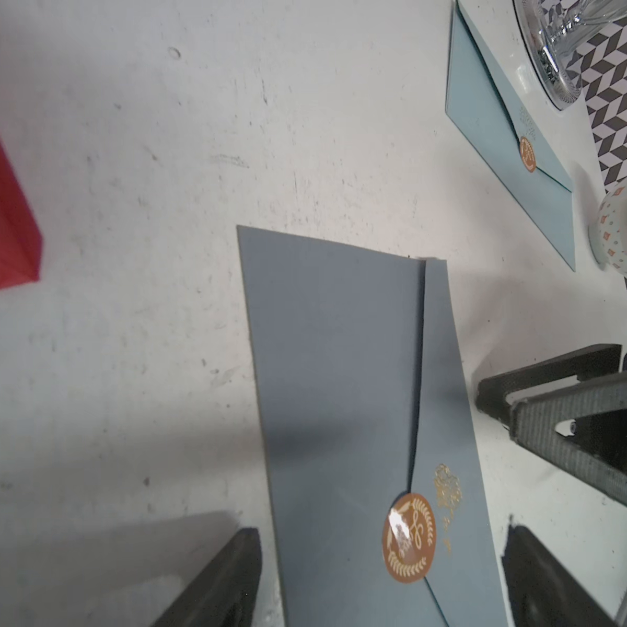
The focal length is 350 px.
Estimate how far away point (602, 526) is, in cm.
28.9
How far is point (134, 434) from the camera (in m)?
0.09
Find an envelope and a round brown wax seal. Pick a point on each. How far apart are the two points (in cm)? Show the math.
Envelope: pixel (486, 109), depth ≈ 27.8 cm
Round brown wax seal: pixel (409, 525), depth ≈ 14.3 cm
Difference across the image ≈ 25.3 cm
Depth difference = 27.8 − 14.3 = 13.5 cm
Straight-line distance = √(difference across the image² + depth difference²) = √(25.3² + 13.5²) = 28.7 cm
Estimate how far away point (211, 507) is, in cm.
9.5
